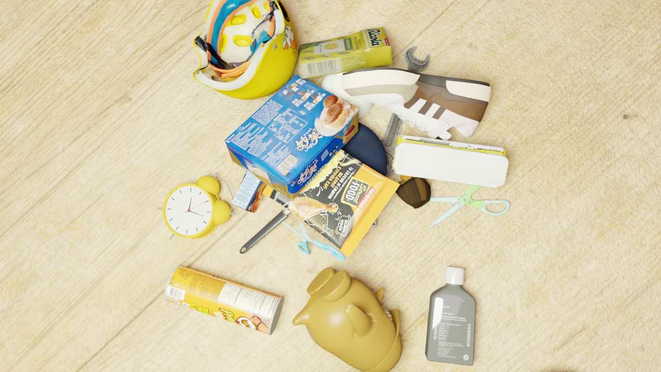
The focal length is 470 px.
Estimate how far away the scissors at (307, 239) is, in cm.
89.4
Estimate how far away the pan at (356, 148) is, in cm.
93.6
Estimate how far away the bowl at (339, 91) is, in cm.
94.3
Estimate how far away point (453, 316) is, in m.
0.866
